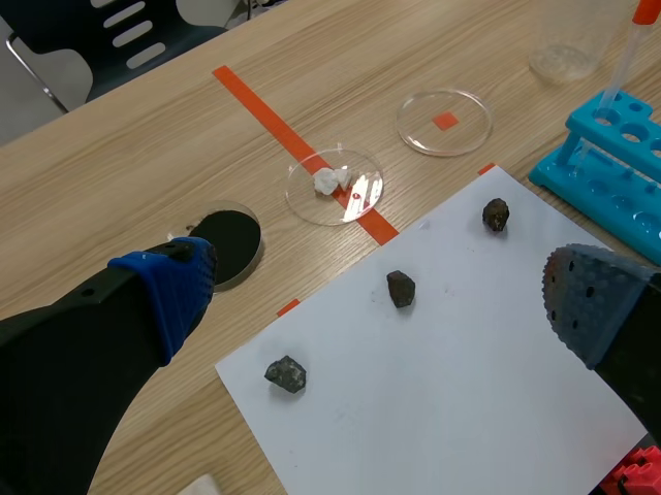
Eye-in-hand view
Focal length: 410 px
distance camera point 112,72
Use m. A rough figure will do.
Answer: about 0.99m
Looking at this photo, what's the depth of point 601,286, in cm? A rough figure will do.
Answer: about 9cm
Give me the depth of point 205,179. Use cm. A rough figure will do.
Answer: about 40cm
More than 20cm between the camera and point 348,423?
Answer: yes
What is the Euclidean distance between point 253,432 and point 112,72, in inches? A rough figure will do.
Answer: about 41in
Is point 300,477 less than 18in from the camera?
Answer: yes
